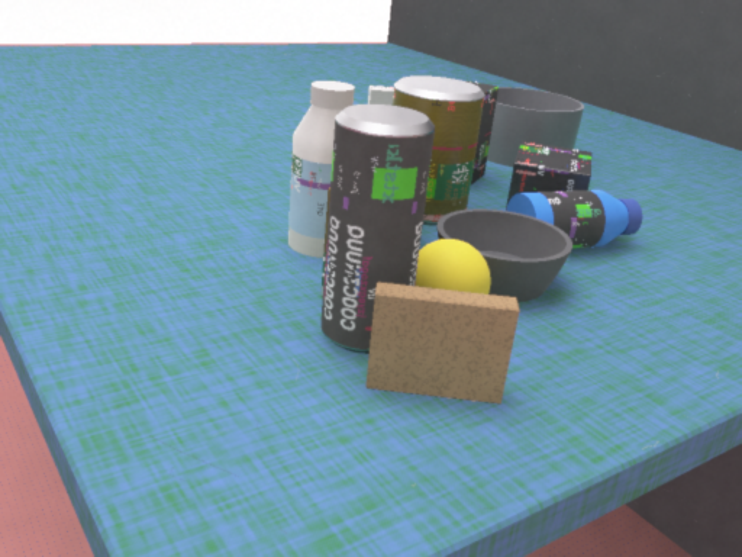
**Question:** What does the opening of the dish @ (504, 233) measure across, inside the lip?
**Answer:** Around 8.6 cm.

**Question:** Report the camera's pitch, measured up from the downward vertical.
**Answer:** Around 64°.

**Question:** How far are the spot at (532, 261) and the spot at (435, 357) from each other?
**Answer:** Around 13.0 cm.

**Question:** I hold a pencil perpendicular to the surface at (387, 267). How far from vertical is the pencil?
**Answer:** Around 90°.

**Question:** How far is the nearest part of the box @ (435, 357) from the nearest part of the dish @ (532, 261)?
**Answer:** Around 9.8 cm.

